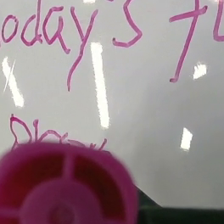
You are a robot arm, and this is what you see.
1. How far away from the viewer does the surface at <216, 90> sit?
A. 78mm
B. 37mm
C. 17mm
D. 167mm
D
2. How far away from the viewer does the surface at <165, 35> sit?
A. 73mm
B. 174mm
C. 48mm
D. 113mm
B
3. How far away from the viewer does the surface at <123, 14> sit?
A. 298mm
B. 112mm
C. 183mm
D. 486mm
C
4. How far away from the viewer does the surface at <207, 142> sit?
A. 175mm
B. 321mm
A
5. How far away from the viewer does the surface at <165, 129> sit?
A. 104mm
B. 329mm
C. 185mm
C
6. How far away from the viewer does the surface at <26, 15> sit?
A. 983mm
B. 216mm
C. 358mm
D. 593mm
B
